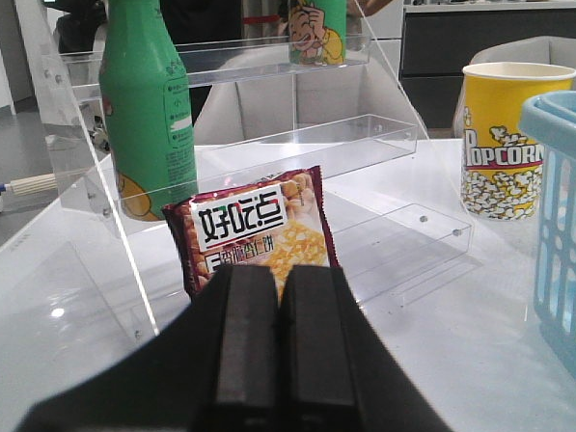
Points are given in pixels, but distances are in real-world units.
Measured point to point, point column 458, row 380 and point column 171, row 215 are 242 millimeters apart.
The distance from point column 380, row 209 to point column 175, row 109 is 358 millimeters.
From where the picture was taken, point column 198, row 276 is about 352 millimeters away.
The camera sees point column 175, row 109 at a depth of 353 millimeters.
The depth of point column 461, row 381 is 357 millimeters.
